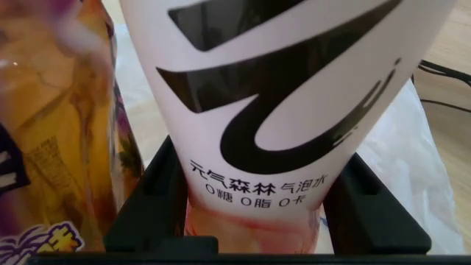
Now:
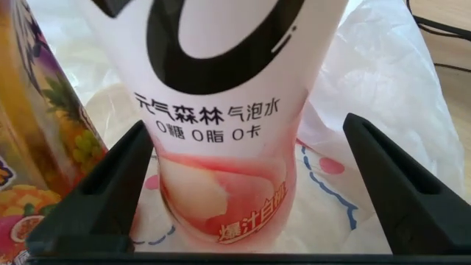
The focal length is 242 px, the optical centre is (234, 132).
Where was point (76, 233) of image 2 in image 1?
on the gripper
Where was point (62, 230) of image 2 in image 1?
on the gripper
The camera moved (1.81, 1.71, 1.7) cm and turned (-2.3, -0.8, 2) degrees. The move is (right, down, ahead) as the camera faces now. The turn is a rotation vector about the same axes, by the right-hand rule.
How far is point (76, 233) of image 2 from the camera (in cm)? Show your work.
Match in image 1: it moves with the camera, so can't triangulate
Depth ≈ 6.1 cm
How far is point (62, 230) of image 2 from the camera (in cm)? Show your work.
Match in image 1: it moves with the camera, so can't triangulate
Depth ≈ 6.1 cm
